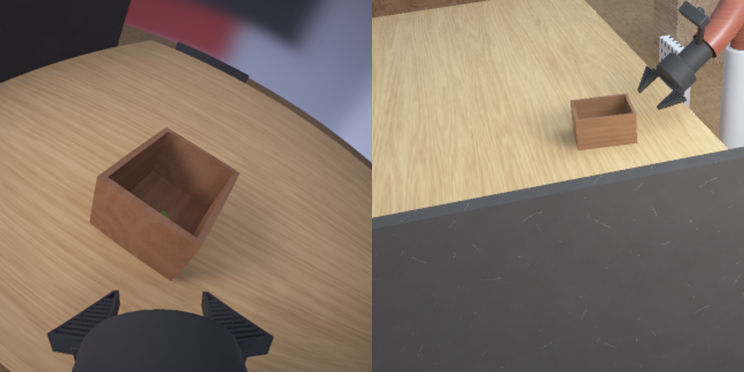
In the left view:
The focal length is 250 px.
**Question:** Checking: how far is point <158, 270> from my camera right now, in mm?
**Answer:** About 223 millimeters.

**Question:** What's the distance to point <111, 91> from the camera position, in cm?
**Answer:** About 43.3 centimeters.

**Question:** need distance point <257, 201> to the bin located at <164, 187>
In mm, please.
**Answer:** About 151 millimeters.

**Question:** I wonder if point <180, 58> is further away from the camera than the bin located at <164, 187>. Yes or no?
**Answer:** Yes.

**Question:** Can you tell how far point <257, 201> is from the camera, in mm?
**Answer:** About 366 millimeters.

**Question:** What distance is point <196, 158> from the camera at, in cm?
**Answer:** About 28.0 centimeters.

